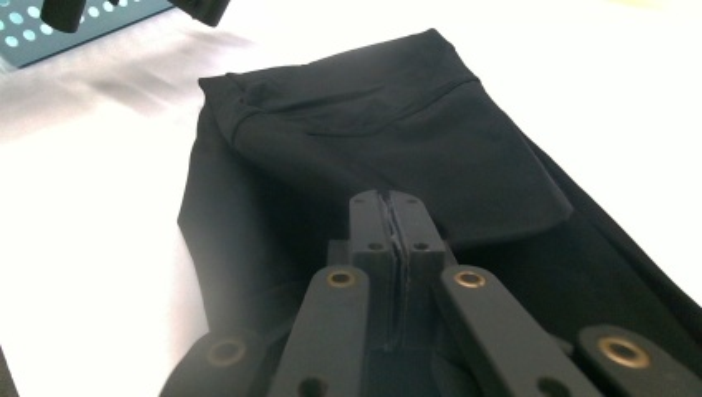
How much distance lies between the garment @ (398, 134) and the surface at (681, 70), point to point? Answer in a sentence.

As the crow flies, the garment @ (398, 134) to the surface at (681, 70) is 223 millimetres.

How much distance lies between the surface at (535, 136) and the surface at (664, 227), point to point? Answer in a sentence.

As the crow flies, the surface at (535, 136) to the surface at (664, 227) is 84 millimetres.

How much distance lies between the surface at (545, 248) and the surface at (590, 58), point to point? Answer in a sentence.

As the crow flies, the surface at (545, 248) to the surface at (590, 58) is 201 millimetres.

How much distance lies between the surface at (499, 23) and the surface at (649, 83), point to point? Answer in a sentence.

As the crow flies, the surface at (499, 23) to the surface at (649, 83) is 130 millimetres.

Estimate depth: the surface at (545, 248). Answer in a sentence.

Along the camera's viewing axis, the surface at (545, 248) is 165 millimetres out.

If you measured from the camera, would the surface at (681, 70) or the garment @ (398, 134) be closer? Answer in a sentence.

Depth-wise, of the surface at (681, 70) and the garment @ (398, 134), the nearer is the garment @ (398, 134).

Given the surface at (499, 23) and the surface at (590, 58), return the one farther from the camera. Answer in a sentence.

Of the surface at (499, 23) and the surface at (590, 58), the one sitting further away is the surface at (499, 23).

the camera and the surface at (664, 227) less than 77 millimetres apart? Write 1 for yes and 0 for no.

0

